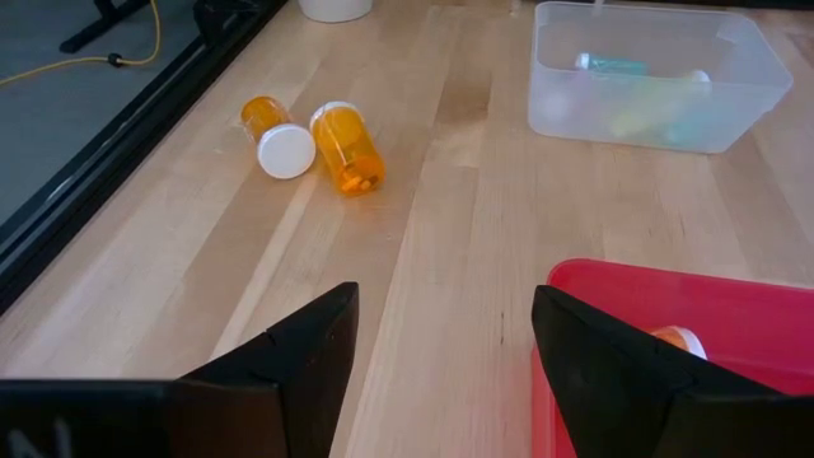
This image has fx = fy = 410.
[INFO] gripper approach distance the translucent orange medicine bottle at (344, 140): 9 in
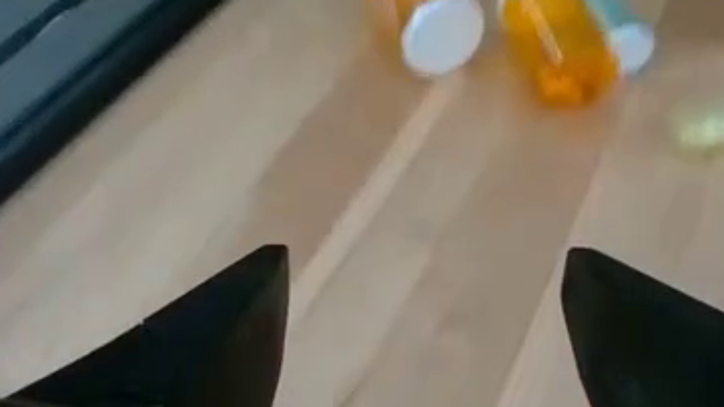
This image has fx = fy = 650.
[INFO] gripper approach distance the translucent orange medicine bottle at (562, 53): 9 in
